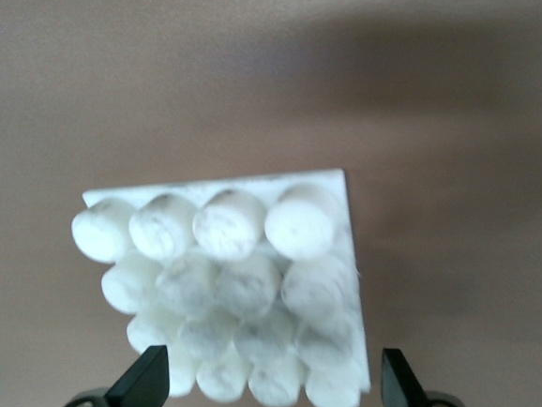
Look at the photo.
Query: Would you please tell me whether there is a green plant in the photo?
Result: No, there isn't.
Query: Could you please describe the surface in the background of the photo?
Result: It is a plain, smooth brownish surface with a soft darker shadow across part of it.
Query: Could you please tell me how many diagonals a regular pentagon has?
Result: A regular pentagon has five diagonals.
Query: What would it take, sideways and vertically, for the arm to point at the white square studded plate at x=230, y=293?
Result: left by 2.1 cm; up by 2.9 cm
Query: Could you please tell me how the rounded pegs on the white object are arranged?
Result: The pegs are arranged in a grid of neat rows.
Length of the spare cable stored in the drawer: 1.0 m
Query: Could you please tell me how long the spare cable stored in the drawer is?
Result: 1.0 m
